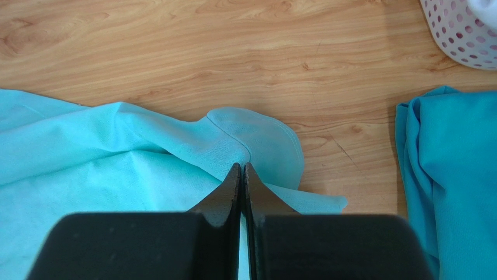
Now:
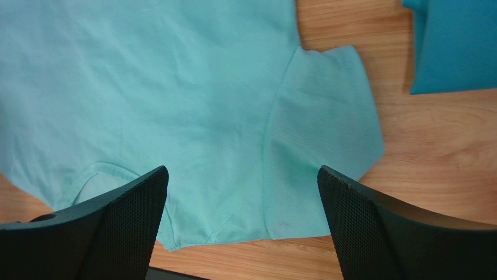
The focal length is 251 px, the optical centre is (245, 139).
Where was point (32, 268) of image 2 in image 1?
on the gripper
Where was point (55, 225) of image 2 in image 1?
on the gripper
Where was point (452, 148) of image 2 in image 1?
out of view
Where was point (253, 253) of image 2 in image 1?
out of view
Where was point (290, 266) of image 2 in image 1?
out of view
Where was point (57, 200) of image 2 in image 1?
out of view
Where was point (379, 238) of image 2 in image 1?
on the gripper
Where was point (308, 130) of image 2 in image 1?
out of view
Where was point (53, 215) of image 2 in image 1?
on the gripper
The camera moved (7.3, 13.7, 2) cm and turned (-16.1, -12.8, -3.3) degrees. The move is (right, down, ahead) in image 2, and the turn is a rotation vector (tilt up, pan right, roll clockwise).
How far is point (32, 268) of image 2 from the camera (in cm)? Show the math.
Match in image 1: it moves with the camera, so can't triangulate
Estimated depth ≈ 5.7 cm
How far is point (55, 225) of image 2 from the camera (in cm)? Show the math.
Match in image 1: it moves with the camera, so can't triangulate
Estimated depth ≈ 6.4 cm
